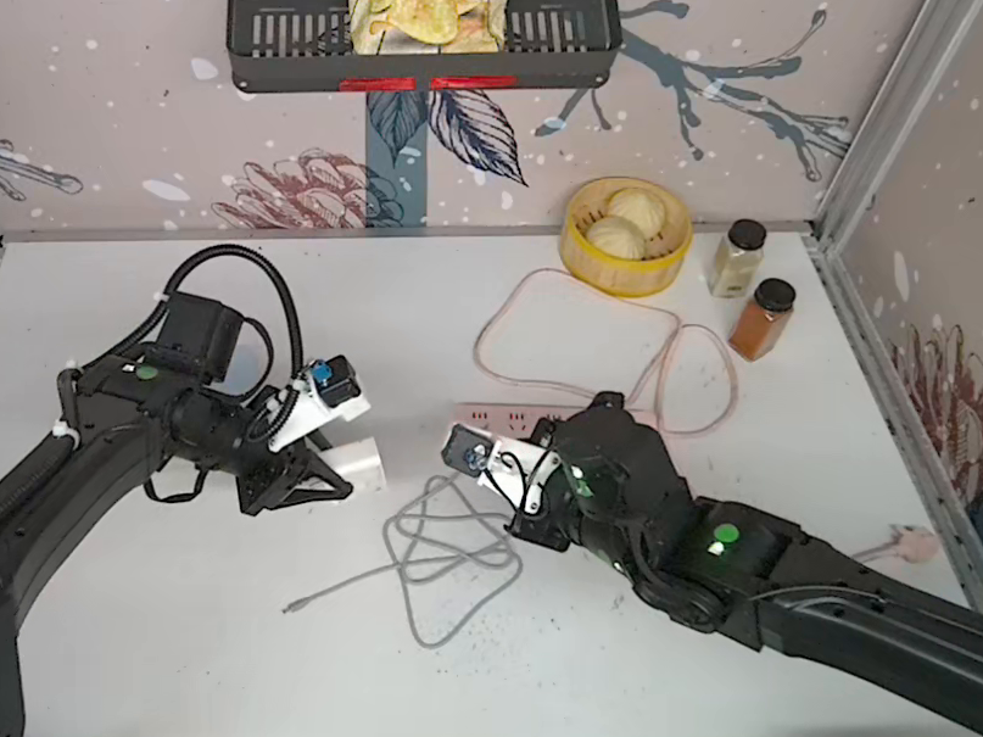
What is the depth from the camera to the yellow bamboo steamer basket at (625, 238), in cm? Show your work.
Physical span ≈ 17.9 cm
Edge pixels: (559, 238), (691, 238)
Span in the image = 691 - 559 = 132 px
Focal length ≈ 890 px
Distance = focal length × physical span / span in the image = 890 × 17.9 / 132 = 120.7 cm
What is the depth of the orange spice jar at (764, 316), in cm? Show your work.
Physical span ≈ 10.5 cm
Edge pixels: (745, 356), (784, 277)
Span in the image = √((784 - 745)² + (356 - 277)²) = 88 px
Distance = focal length × physical span / span in the image = 890 × 10.5 / 88 = 106.2 cm
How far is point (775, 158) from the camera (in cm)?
122.3
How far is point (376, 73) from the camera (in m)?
0.902
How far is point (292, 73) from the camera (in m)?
0.940
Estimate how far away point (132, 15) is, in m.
1.051
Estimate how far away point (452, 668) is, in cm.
85.9
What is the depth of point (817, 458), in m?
1.005
